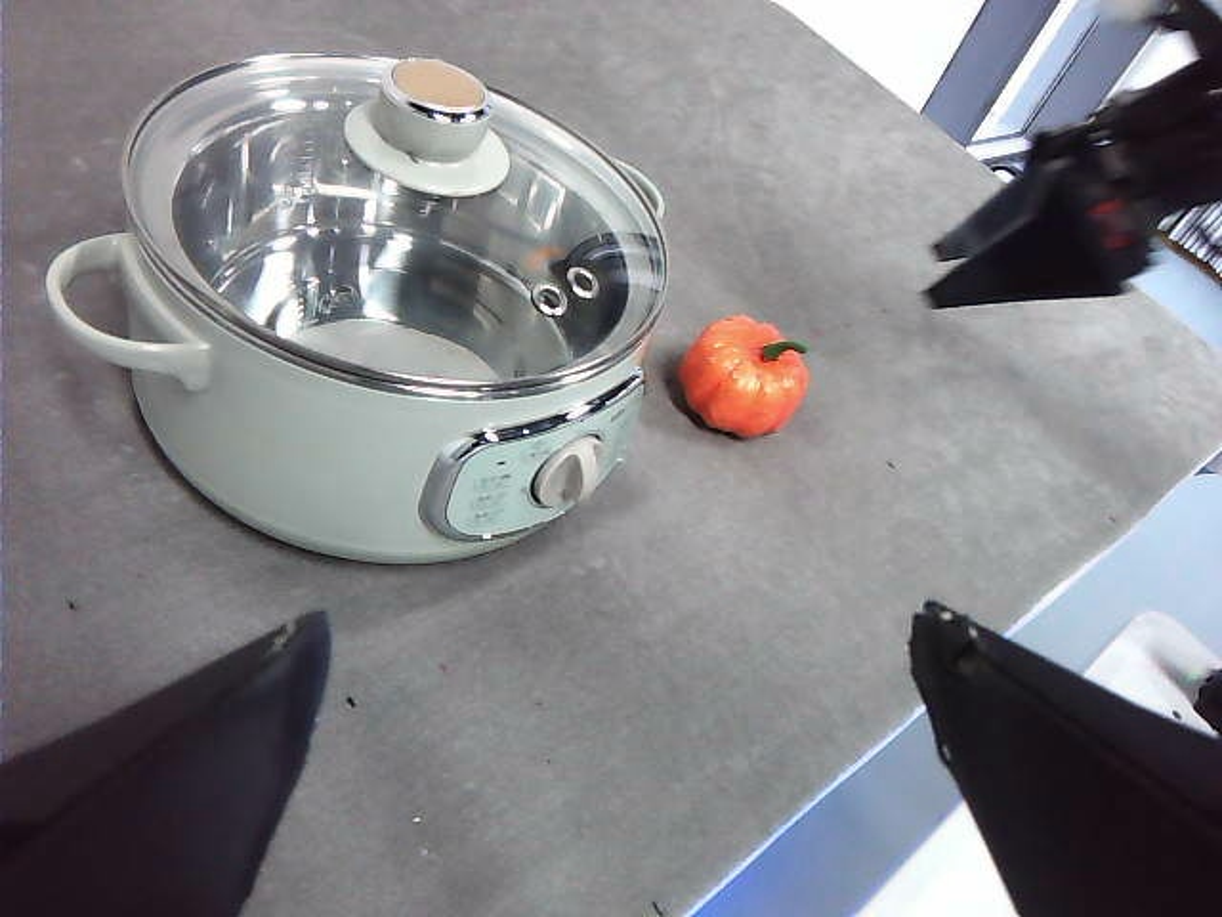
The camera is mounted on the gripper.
Is the statement that the pumpkin outsizes the lid in real life untrue? yes
If a horizontal line sweeps up the photo from its bottom edge, which would it touch first, the lid or the knob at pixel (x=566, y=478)? the knob
Sorting by position in the frame with the lowest in the image listed first, which of the lid or the knob comes first? the knob
After swapping the pumpkin with the lid, is the lid on the left or right side of the pumpkin, as seen by the camera? right
Which one would leave less free room on a small plate if set down on it, the pumpkin or the lid? the lid
Which way, left or right in the camera's view, would the pumpkin move if kicked on the side turned toward the lid? right
